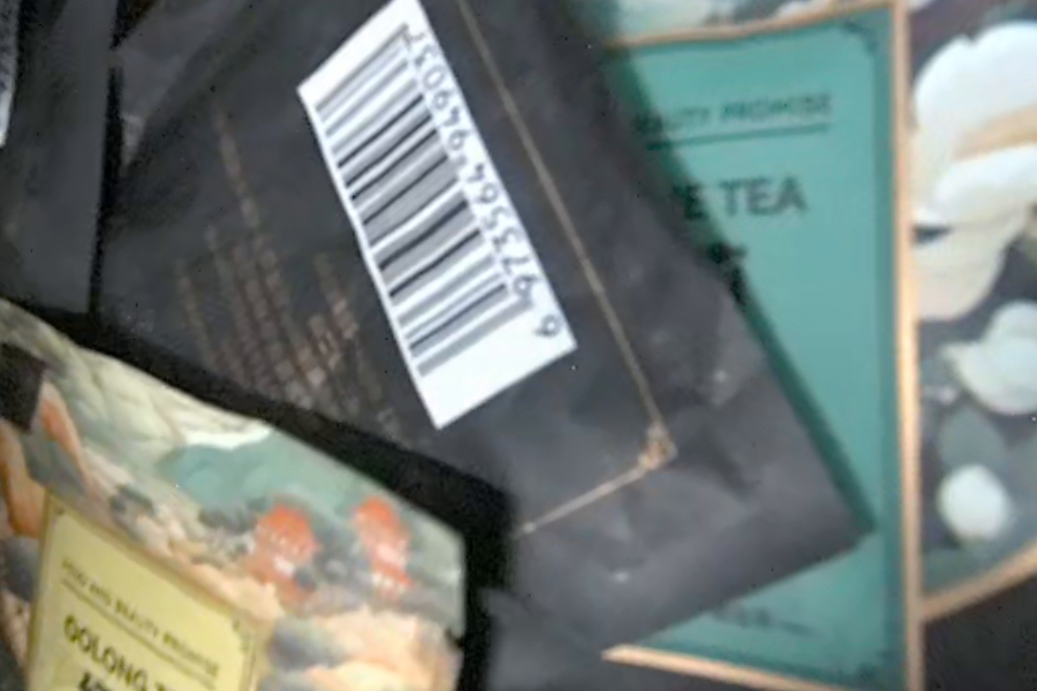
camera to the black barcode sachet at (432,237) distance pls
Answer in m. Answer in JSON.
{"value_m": 0.100}
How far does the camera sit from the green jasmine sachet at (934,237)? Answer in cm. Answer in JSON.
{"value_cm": 8.4}
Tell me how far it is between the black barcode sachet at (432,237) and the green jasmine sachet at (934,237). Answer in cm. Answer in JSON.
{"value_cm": 4.1}
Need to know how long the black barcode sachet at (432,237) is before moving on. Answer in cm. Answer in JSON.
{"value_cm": 3.6}
